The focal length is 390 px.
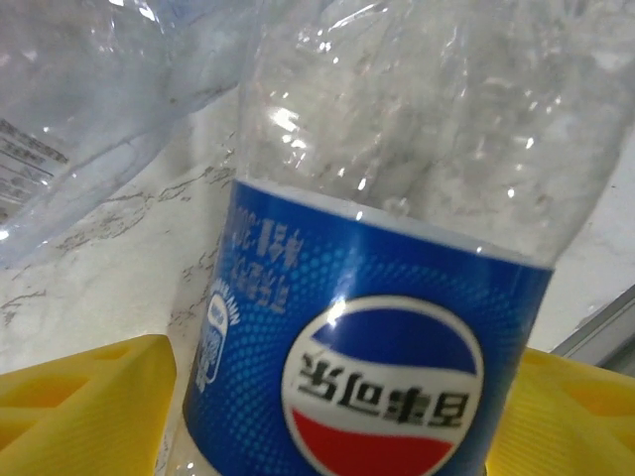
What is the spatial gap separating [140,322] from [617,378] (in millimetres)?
110

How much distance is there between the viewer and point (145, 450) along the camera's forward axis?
81 millimetres

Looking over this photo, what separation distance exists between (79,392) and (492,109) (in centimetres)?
11.3

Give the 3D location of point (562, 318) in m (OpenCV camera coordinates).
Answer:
(0.066, 0.022, 0.103)

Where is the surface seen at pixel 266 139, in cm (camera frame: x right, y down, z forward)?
(-1.3, -2.6, 10.3)

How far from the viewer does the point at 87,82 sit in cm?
10.4

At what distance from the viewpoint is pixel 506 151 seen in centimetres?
10.2

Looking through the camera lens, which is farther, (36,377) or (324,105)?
(324,105)

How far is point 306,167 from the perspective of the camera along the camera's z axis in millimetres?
100

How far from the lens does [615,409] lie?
0.068 meters

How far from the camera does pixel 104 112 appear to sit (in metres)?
0.104

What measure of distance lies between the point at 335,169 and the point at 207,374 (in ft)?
0.185

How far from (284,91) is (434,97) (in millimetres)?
40

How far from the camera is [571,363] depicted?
78 mm

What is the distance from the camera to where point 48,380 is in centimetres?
7.1

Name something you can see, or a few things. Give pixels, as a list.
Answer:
- clear Pepsi bottle (397, 198)

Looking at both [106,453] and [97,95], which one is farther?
[97,95]
